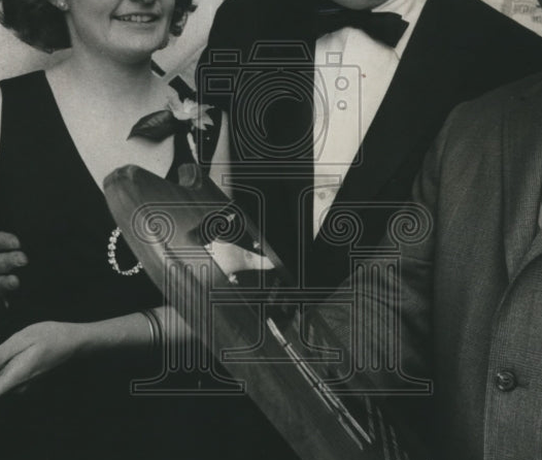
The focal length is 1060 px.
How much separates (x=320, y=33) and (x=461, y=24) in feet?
1.14

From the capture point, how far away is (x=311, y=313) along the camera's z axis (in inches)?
103

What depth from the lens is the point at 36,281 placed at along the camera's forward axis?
2.66 meters

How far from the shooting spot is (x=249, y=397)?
2.66 meters

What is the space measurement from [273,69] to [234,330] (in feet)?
2.13

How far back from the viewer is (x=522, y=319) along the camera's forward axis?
2.30 metres

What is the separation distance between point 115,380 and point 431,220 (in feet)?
2.87

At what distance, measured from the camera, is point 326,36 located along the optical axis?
2603 millimetres

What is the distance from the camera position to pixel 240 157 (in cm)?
263

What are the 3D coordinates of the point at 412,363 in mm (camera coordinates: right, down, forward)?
(341, 320, 2576)

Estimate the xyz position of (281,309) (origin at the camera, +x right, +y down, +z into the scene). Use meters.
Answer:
(0.03, 0.19, 2.61)

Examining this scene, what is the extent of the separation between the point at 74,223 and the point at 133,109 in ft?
1.04

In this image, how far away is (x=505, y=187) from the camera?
2.42 metres

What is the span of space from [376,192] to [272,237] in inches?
11.0

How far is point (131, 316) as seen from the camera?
2647 mm

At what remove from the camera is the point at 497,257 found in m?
2.41

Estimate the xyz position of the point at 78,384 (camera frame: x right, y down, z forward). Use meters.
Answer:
(-0.48, 0.38, 2.68)

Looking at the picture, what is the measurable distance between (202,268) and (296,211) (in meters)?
0.27
